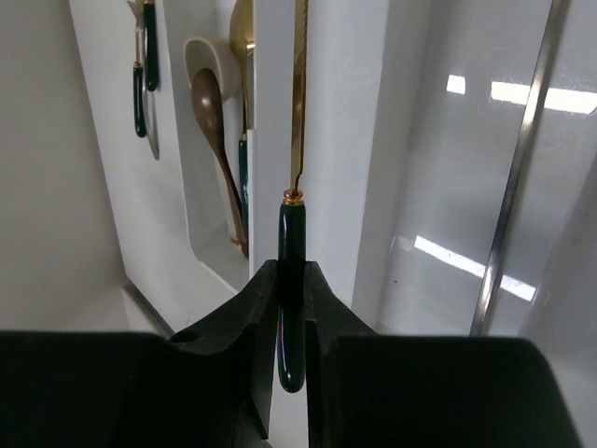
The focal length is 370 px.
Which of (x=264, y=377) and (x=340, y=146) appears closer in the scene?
(x=264, y=377)

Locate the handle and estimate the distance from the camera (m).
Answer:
(290, 243), 0.138 m

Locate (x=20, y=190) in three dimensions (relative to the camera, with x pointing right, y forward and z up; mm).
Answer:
(-452, 570, 48)

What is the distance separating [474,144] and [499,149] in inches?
0.43

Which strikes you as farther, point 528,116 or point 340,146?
point 340,146

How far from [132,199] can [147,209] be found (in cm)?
5.5

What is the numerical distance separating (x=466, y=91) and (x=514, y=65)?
20mm

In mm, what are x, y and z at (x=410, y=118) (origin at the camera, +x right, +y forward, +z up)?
(51, 179, 50)

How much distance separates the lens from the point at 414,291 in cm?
20.8

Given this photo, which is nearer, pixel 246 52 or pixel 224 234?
pixel 246 52

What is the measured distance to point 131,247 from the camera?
0.63m

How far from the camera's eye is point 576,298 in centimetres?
14.8

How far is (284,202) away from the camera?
137 mm

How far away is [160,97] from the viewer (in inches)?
15.14

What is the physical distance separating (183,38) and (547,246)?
263 mm

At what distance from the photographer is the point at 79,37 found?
1.725ft

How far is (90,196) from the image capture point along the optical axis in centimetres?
64.6

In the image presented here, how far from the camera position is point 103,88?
1.666 feet
